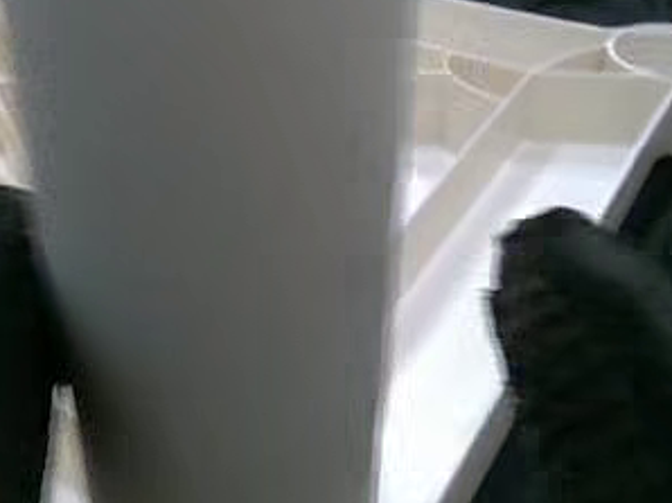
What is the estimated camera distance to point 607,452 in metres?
0.078

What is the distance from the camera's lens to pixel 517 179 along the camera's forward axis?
377 mm

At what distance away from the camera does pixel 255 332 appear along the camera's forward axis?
7.7cm

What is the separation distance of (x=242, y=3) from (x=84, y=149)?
0.017 m

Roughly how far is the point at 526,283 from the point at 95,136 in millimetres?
44

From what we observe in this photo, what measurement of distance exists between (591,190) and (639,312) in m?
0.299

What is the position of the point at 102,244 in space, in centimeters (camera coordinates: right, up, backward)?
(-1.9, 0.1, -7.2)

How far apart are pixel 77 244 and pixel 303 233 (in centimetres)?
1.8

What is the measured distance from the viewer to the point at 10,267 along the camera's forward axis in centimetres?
7.8

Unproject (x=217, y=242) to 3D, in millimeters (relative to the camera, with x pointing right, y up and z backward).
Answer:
(-9, 1, -71)

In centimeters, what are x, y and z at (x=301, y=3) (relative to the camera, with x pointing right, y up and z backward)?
(-0.2, 1.7, -6.4)

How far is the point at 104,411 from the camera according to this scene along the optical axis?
0.083 m

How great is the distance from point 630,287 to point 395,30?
0.030 metres

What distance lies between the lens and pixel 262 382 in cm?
8.0

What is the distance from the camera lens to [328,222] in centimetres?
7.5

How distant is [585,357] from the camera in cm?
8.2

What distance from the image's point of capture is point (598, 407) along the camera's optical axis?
0.261ft

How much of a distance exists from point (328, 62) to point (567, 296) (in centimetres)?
3.3
